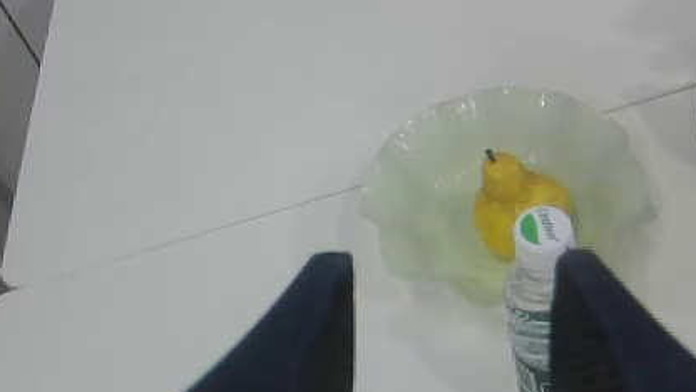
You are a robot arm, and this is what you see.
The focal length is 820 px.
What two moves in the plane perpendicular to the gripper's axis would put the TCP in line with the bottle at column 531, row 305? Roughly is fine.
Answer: right 5 cm, down 20 cm
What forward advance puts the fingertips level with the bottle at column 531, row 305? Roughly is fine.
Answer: 28 cm
